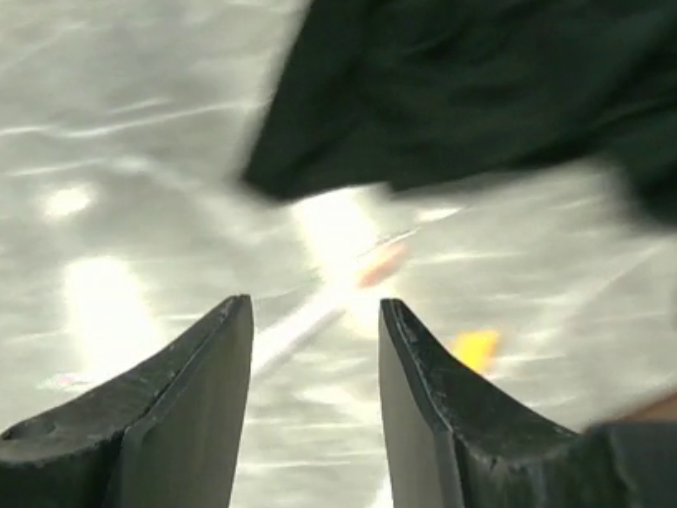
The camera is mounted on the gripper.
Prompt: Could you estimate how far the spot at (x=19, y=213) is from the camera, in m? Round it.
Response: 0.40 m.

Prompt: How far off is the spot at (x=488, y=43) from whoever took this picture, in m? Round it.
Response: 0.37 m.

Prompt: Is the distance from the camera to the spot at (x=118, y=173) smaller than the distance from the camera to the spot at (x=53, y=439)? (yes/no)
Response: No.

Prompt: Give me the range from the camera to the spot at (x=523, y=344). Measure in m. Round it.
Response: 0.37 m.

